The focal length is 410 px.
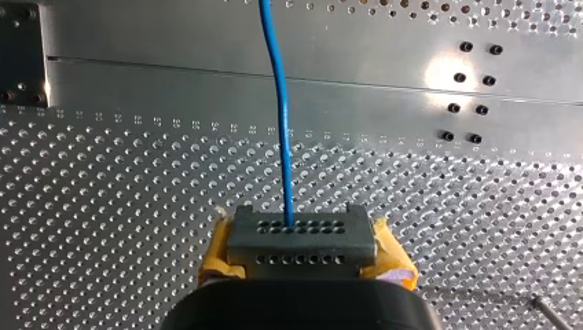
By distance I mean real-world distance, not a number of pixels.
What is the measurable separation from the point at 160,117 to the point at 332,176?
19.3 centimetres

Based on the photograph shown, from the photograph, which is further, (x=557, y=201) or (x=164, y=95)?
(x=557, y=201)

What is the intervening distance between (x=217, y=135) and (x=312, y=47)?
5.26 inches

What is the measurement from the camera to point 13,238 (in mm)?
475

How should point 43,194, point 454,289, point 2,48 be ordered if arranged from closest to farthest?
point 2,48 → point 43,194 → point 454,289

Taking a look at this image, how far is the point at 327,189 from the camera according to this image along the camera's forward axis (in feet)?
1.505

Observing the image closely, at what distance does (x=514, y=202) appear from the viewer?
1.526 ft

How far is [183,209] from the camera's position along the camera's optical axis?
466mm

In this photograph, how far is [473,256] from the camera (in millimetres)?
486

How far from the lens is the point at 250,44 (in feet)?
1.350

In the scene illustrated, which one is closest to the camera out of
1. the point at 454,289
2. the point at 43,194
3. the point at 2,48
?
the point at 2,48

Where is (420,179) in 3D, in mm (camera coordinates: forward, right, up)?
(456, 139, -3)

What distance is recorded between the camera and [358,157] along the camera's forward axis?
17.63 inches

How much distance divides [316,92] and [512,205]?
254 millimetres

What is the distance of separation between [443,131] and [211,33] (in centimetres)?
25.9

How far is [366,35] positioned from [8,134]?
385 millimetres

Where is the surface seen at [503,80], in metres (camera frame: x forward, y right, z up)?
(0.424, 0.215, 0.098)

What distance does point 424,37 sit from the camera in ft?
1.348

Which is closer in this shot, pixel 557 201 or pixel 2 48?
pixel 2 48

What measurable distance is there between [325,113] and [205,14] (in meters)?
0.152

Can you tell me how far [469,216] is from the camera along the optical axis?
0.470 m

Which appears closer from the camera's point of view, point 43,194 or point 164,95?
point 164,95

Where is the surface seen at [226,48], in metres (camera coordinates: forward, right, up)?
(0.413, -0.067, 0.127)
